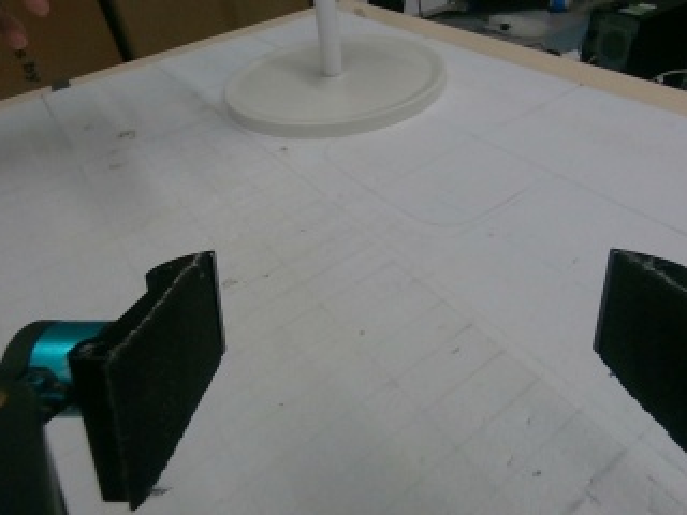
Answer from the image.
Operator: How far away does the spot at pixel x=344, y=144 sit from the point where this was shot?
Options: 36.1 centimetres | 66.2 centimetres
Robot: 36.1 centimetres
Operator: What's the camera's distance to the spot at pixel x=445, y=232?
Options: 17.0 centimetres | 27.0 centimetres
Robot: 27.0 centimetres
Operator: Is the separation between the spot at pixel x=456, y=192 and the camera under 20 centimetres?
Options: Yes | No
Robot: No
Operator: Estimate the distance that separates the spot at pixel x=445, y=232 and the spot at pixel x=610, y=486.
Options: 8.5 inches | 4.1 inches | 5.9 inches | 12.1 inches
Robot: 5.9 inches
